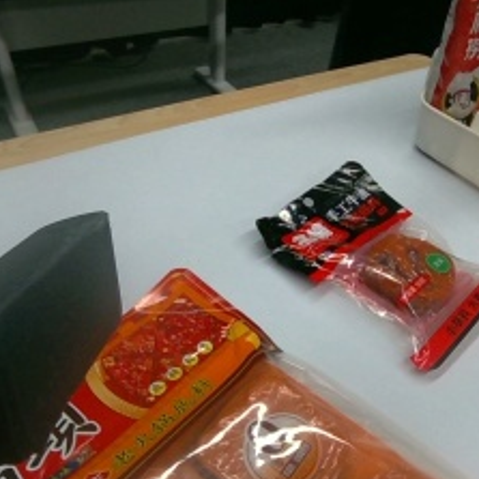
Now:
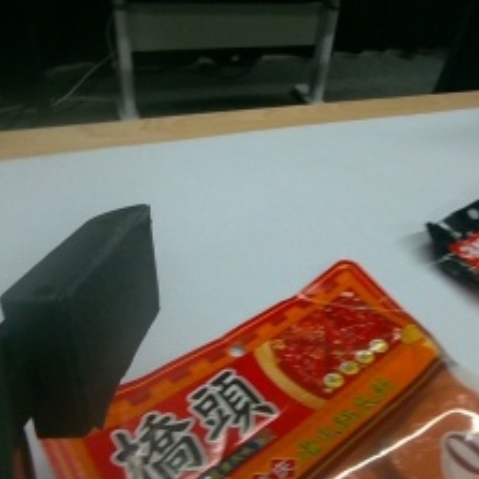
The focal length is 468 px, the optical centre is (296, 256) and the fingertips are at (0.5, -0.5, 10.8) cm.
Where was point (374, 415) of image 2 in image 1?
[189, 415]
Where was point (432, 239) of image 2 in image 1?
[262, 235]
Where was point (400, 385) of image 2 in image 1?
[217, 383]
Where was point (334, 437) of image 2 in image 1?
[148, 442]
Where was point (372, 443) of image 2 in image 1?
[182, 442]
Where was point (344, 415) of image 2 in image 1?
[162, 420]
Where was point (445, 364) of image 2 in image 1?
[264, 354]
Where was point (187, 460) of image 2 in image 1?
out of view
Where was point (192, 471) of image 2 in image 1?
out of view
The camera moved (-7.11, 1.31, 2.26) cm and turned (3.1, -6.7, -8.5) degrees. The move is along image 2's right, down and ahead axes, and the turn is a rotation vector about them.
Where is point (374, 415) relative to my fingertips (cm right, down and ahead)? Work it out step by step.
Match in image 1: (189, 415)
Lens distortion: small
Without the rotation = (189, 415) rotated by (-3.1, 6.7, 8.5) degrees = (220, 426)
Parallax in x = 220 - 374 = -154 px
Pixels from centre = 220 - 296 = -76 px
Depth = (focal length × move right - pixels from centre × move ahead) / parallax = (468 × (-7.11) - (-76) × 2.26) / (-154) = (-3327.48 - (-171.76)) / (-154) = -3155.72 / (-154) = 20.5 cm
Right of the camera = (x - centre x) × depth / focal length = (374 - 296) × 20.5 / 468 = 3.4 cm
Down from the camera = (y - centre y) × depth / focal length = (415 - 256) × 20.5 / 468 = 7.0 cm
From the fingertips = (right, down, depth) - fingertips = (3.4, 7.0, 20.5) - (0.5, -0.5, 10.8) = (2.9, 7.5, 9.7) cm
Between the fingers? no
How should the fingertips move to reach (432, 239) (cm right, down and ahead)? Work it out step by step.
Match in image 1: (262, 235)
Lens distortion: small
Without the rotation = (262, 235) rotated by (-3.1, 6.7, 8.5) degrees = (318, 260)
Parallax in x = 318 - 432 = -114 px
Pixels from centre = 318 - 296 = 22 px
Depth = (focal length × move right - pixels from centre × move ahead) / parallax = (468 × (-7.11) - 22 × 2.26) / (-114) = (-3327.48 - 49.72) / (-114) = -3377.2 / (-114) = 29.6 cm
Right of the camera = (x - centre x) × depth / focal length = (432 - 296) × 29.6 / 468 = 8.6 cm
Down from the camera = (y - centre y) × depth / focal length = (239 - 256) × 29.6 / 468 = -1.1 cm
From the fingertips = (right, down, depth) - fingertips = (8.6, -1.1, 29.6) - (0.5, -0.5, 10.8) = (8.1, -0.6, 18.8) cm
Between the fingers? no
